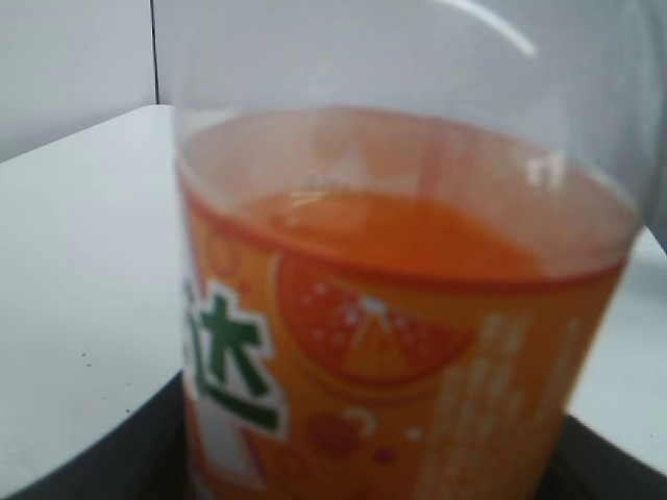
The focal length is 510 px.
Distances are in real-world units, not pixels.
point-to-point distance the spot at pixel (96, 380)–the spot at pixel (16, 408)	31 millimeters
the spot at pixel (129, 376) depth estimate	233 millimeters
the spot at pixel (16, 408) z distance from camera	212 millimeters
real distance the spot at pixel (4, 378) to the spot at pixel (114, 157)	295 millimeters
